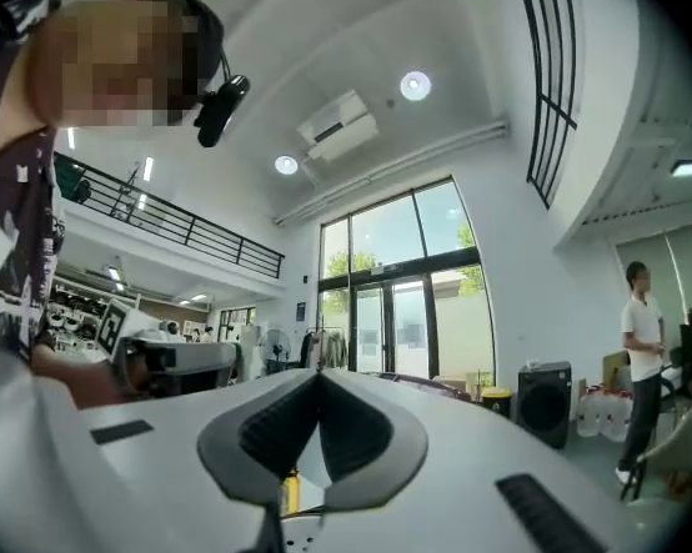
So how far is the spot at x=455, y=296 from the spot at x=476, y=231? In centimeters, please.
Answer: About 115 centimeters
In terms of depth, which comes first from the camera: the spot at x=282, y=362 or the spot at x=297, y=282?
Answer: The spot at x=282, y=362
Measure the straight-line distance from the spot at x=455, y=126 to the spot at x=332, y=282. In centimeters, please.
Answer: About 450 centimeters
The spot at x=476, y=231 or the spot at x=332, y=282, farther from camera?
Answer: The spot at x=332, y=282
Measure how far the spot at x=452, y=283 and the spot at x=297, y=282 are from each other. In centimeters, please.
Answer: About 349 centimeters
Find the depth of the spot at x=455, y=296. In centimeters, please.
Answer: About 301 centimeters
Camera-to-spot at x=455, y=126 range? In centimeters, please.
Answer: About 317 centimeters
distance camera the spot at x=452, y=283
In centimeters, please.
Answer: About 308 centimeters
